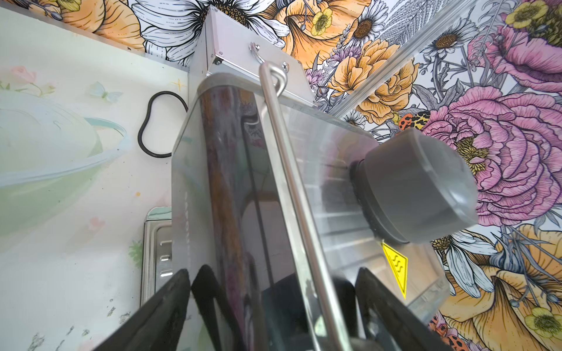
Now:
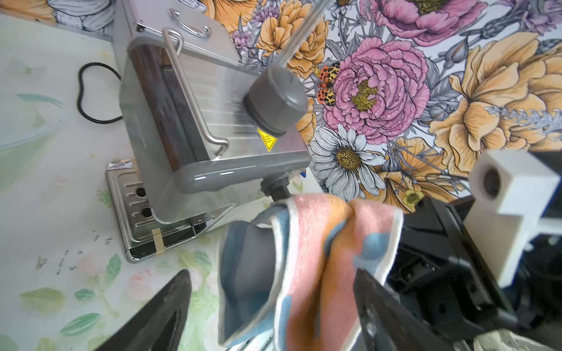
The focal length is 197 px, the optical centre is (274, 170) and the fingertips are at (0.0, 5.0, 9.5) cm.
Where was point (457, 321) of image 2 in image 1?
out of view
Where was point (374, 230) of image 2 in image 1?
out of view
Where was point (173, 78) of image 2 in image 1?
[258, 136]
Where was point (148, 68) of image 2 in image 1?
[221, 120]
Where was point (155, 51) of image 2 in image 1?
[237, 96]
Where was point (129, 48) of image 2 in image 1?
[202, 86]
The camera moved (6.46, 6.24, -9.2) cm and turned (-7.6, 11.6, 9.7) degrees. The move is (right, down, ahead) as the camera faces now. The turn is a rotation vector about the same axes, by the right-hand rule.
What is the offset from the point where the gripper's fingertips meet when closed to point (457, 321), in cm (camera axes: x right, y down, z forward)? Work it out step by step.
In image 1: out of view, so can't triangulate
Depth ≈ 15.0 cm
Right of the camera ≈ 14.0 cm
Down from the camera ≈ 10.8 cm
From the fingertips = (right, down, depth) − fingertips = (14.0, 10.8, 15.0) − (0.0, 5.0, 9.5) = (14.0, 5.8, 5.5) cm
Between the fingers? no
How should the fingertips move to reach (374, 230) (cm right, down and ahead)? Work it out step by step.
In image 1: out of view, so can't triangulate
Depth ≈ 15.0 cm
Right of the camera ≈ 7.6 cm
Down from the camera ≈ 4.3 cm
From the fingertips = (right, down, depth) − fingertips = (7.6, 4.3, 15.0) − (0.0, 5.0, 9.5) = (7.6, -0.7, 5.5) cm
Between the fingers? no
